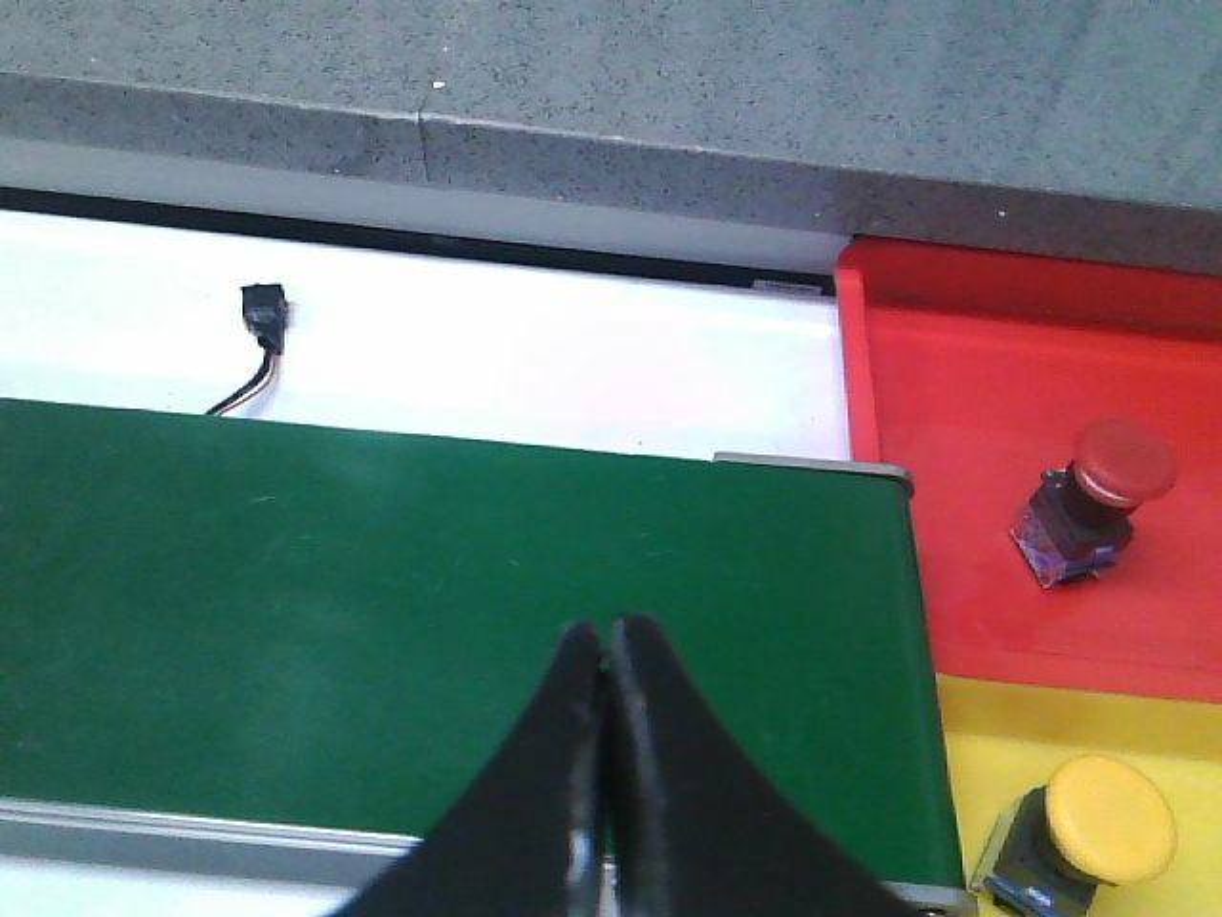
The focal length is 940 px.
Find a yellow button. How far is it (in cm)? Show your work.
Position in the image: (1110, 816)
Endpoints: (1049, 819), (1173, 819)
Size in pixels = 1173 - 1049 = 124 px
Real size ≈ 3.7 cm
Distance = focal length · real size / size in pixels = 940 · 3.7 / 124 = 28.0 cm
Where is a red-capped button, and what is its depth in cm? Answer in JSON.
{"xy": [1127, 467], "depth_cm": 36.7}
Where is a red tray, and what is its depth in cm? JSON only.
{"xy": [982, 354], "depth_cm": 50.4}
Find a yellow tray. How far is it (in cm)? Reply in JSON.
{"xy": [1012, 734], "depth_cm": 37.3}
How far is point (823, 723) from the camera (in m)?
0.308
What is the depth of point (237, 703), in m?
0.302
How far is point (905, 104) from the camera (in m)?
0.481
